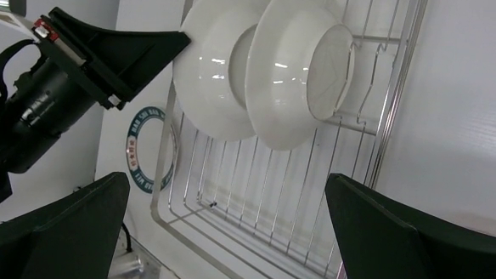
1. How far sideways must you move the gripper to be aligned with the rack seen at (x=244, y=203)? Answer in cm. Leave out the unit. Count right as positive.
2.7
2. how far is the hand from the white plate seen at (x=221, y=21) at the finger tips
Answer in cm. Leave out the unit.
22.7
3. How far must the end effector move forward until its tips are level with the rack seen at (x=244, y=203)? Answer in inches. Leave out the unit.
7.2
